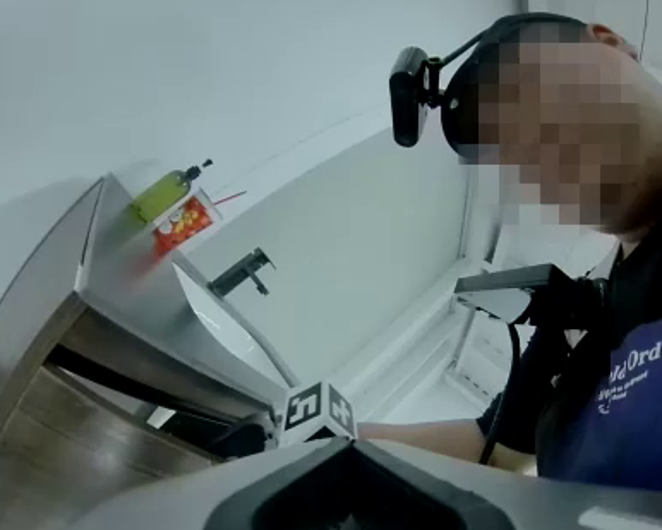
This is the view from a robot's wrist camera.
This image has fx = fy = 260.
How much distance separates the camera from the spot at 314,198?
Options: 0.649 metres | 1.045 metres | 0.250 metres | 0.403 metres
1.045 metres
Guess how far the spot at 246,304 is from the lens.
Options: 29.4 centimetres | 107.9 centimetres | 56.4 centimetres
107.9 centimetres
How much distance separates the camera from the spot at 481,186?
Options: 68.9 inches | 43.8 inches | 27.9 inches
68.9 inches
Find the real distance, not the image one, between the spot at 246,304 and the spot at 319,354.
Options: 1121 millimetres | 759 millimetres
759 millimetres
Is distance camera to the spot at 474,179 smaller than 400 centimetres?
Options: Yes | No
Yes
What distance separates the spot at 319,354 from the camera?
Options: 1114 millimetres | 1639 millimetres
1639 millimetres
